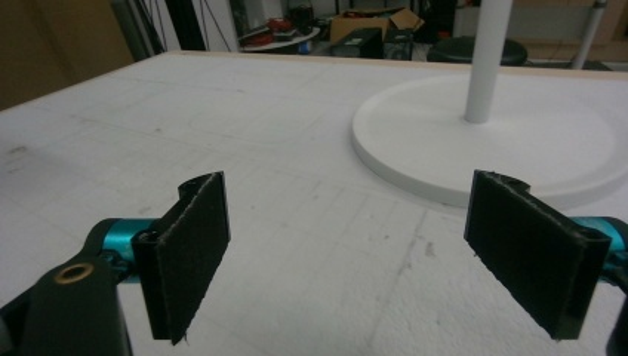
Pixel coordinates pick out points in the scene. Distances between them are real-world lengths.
> how far is it point (471, 88) to point (236, 168)
No need to be exact. Don't use digits.
twenty centimetres
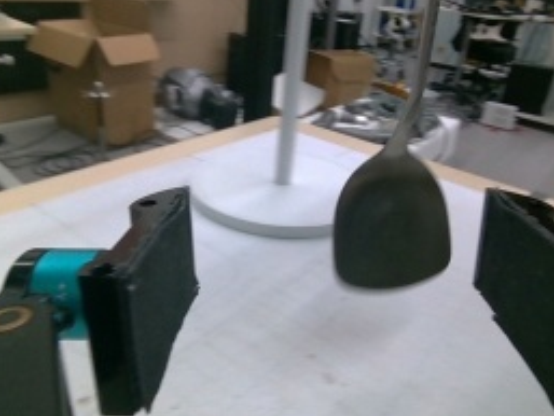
> how far is it point (348, 42) to point (95, 177)
No need to be exact. Don't use digits.
three hundred eighty-nine centimetres
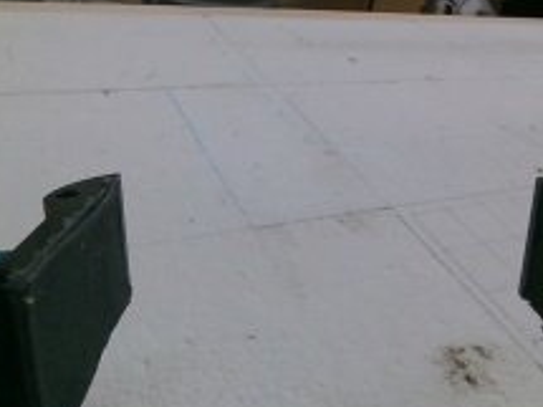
> how far is it point (238, 117) to point (286, 281)
No need to be exact. Don't use digits.
twelve centimetres
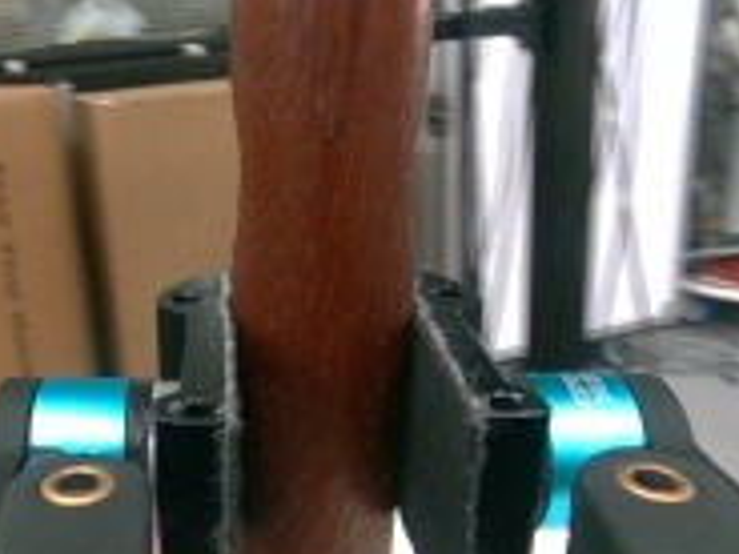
> how far is it point (512, 214) to point (58, 50)
No need to be exact. Don't use digits.
eighty-four centimetres
